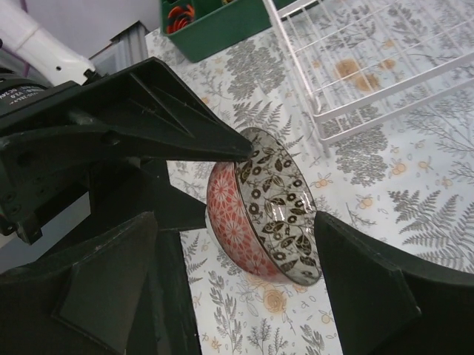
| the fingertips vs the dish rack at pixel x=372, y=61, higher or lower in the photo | lower |
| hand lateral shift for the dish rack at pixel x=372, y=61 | right 20.3 centimetres |
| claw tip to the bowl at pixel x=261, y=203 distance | 8.9 centimetres |
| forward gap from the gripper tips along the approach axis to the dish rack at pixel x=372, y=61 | 33.4 centimetres |
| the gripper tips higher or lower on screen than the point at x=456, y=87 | lower |
